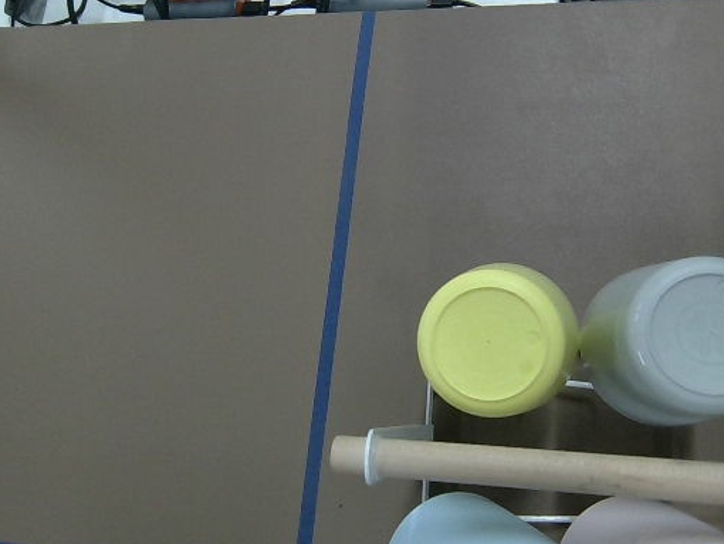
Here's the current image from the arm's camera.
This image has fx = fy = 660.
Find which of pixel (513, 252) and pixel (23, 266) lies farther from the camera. pixel (23, 266)
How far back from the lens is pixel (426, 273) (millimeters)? about 427 millimetres
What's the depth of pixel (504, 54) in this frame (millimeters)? about 448 millimetres
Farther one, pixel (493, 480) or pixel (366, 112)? pixel (366, 112)
